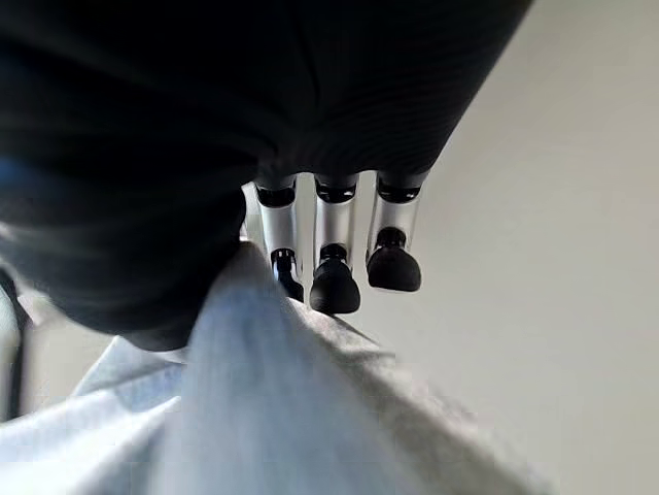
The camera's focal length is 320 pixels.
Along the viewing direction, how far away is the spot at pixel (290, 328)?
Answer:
8.2 centimeters
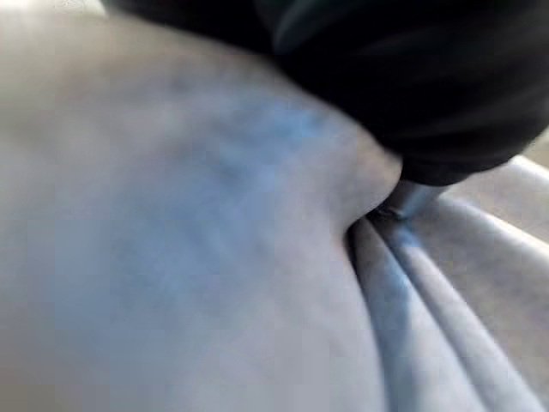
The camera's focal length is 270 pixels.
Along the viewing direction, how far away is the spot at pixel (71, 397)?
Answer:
5.0 centimeters
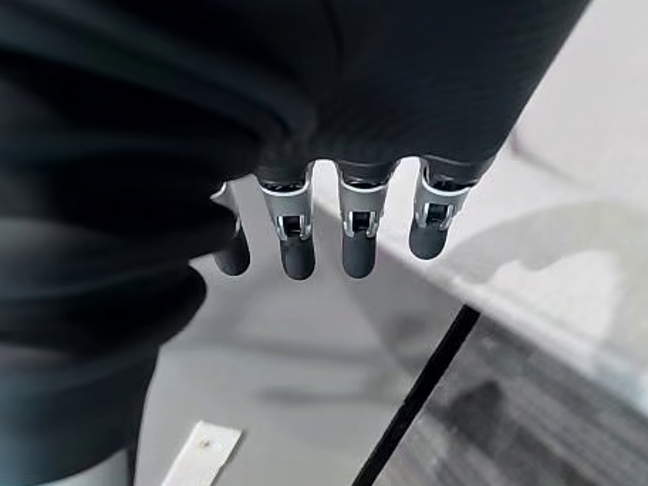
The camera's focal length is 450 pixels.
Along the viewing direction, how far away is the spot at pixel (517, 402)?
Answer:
73.1 centimeters
